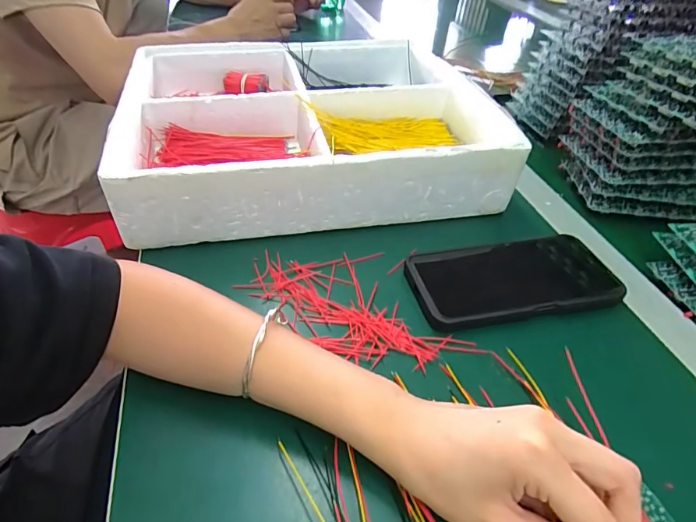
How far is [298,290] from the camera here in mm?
366

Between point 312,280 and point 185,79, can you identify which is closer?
point 312,280

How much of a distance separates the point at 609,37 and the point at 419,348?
0.459m

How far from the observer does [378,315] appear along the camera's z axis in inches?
13.67

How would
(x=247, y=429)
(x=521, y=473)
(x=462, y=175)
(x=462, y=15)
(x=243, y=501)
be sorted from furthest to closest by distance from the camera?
(x=462, y=15), (x=462, y=175), (x=247, y=429), (x=243, y=501), (x=521, y=473)

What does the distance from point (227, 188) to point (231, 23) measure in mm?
594

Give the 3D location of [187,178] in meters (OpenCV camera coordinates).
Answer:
(-0.132, -0.067, 0.349)

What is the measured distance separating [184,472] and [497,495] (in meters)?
0.174

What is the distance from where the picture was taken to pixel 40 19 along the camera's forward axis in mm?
570

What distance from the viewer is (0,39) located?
0.687 metres

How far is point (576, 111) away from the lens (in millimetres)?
507

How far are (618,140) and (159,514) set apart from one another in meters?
0.503

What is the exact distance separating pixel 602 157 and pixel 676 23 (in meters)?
0.221

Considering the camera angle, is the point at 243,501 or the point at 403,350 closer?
the point at 243,501

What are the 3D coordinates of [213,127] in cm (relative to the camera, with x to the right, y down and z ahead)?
(-15.1, -14.9, 47.9)

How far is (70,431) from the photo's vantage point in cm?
37.6

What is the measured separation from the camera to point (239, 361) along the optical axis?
0.853 ft

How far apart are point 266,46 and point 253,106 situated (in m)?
0.158

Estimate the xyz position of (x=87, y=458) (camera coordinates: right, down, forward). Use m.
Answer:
(-0.222, 0.168, 0.357)

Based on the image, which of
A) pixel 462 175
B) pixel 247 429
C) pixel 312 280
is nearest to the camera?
pixel 247 429

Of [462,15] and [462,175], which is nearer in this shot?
[462,175]

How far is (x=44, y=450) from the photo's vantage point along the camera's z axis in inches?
14.41

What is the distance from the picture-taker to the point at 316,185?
1.259 ft
